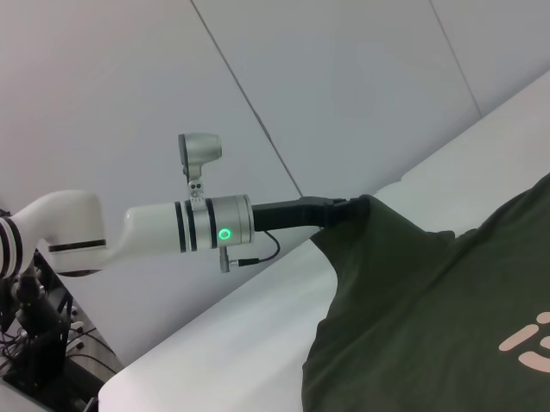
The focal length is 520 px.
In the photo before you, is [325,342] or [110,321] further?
[110,321]

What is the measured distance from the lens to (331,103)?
0.91 meters

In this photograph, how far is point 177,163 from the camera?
848 mm

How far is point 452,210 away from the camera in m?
0.70

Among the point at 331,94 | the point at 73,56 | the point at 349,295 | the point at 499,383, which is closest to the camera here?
the point at 499,383

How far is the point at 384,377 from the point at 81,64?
621mm

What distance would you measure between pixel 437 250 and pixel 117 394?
0.49 metres

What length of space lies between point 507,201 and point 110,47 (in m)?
0.60

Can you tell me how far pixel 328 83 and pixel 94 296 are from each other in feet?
1.72

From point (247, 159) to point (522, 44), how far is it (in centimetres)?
57.8

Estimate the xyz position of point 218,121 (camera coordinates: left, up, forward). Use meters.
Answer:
(0.092, 0.138, 0.859)

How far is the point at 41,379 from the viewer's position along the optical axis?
5.594 feet

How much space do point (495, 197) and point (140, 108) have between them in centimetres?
53.1

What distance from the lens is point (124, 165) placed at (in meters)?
0.82

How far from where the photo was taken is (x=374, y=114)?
0.94 meters

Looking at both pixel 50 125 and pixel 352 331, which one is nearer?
pixel 352 331

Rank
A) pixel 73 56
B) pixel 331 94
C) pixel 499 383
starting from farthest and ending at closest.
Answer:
pixel 331 94
pixel 73 56
pixel 499 383

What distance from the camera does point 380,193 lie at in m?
0.92

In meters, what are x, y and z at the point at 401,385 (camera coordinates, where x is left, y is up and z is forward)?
(-0.104, -0.149, 0.434)

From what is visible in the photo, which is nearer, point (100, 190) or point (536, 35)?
point (100, 190)

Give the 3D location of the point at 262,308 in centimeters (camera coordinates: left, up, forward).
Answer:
(1.7, -14.7, 75.1)

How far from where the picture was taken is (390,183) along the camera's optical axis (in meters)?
0.96

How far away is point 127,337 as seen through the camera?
2.787 ft
